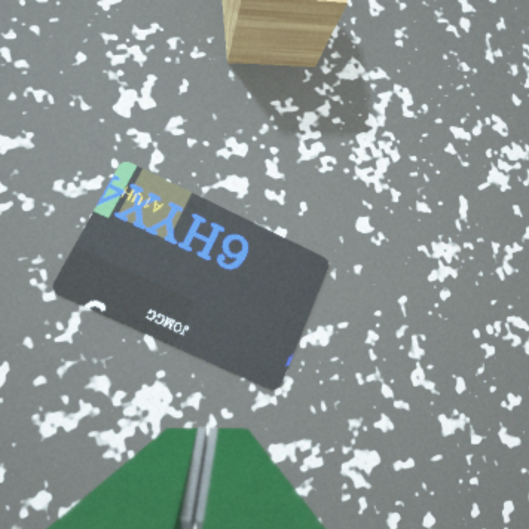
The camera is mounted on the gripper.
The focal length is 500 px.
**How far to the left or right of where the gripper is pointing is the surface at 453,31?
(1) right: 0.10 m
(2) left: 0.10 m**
1

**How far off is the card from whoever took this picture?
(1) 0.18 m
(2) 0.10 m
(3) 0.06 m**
1

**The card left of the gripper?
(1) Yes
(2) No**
1

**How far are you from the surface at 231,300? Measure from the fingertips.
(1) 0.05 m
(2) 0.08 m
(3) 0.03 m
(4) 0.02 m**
2

